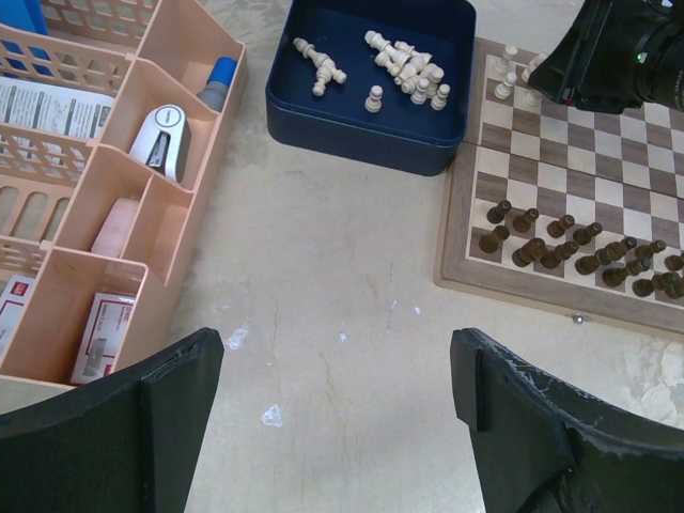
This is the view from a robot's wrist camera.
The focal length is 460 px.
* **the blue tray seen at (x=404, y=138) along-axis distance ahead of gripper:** 10.8 inches
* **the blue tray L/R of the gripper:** Right
